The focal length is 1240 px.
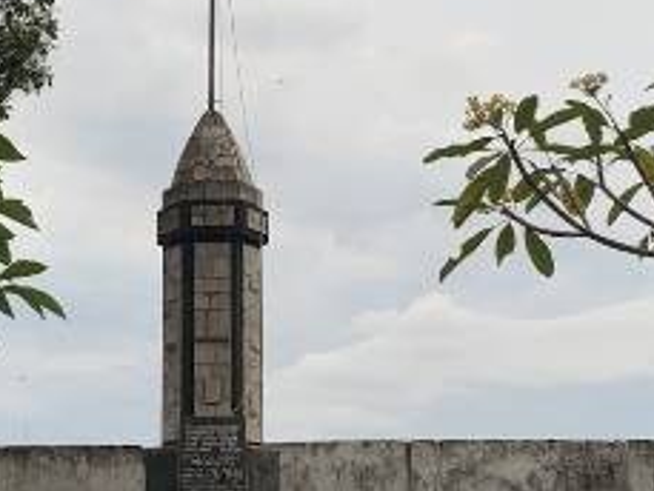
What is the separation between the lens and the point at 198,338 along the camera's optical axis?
1270cm

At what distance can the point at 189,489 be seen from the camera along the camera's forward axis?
1222cm

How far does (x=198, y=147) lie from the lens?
13414 millimetres

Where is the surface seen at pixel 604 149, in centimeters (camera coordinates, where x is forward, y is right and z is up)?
(363, 78, 27)

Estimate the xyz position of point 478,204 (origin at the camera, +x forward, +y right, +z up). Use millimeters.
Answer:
(4116, 488, 135)

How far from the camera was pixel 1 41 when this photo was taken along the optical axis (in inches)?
558

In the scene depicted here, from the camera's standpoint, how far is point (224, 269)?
42.3ft

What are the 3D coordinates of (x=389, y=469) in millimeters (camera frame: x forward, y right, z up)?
(17024, 831, -3040)

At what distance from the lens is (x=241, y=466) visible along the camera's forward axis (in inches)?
485

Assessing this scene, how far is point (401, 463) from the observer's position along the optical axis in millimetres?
17054

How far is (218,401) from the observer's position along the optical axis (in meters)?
12.6

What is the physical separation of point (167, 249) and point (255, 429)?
2.13 meters

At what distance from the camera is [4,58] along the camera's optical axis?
1409cm
